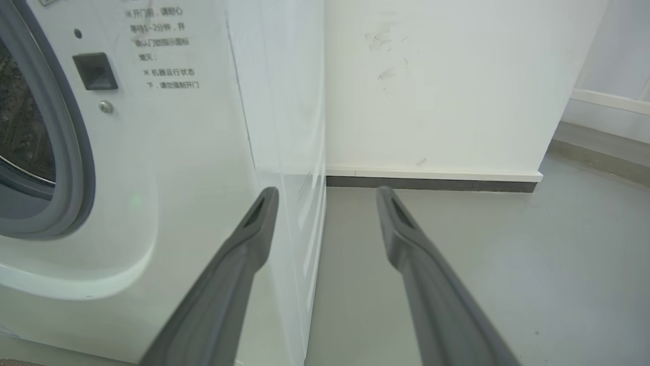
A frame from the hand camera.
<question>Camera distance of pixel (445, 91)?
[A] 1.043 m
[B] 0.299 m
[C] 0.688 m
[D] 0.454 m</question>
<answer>[C]</answer>
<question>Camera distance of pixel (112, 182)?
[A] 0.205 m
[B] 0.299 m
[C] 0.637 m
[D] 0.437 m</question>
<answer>[A]</answer>
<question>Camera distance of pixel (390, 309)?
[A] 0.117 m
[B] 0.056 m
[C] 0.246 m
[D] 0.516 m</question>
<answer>[D]</answer>
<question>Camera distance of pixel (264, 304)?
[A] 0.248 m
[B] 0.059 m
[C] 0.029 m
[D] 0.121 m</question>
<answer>[A]</answer>
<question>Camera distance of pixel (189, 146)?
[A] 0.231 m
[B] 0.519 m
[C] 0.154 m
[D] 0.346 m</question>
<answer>[C]</answer>
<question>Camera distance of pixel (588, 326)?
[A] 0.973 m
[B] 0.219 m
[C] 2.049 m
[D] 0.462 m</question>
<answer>[D]</answer>
